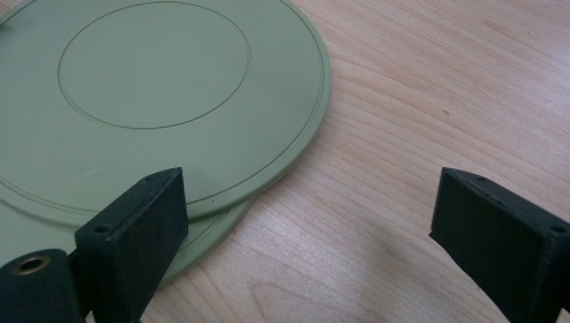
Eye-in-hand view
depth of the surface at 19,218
89 millimeters.
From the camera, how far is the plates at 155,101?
114 millimeters.
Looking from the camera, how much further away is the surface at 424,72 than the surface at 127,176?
71 millimeters.
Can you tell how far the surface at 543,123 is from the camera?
156 millimeters.
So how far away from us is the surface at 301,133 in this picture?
114 millimeters.
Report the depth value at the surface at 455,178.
82 millimeters.
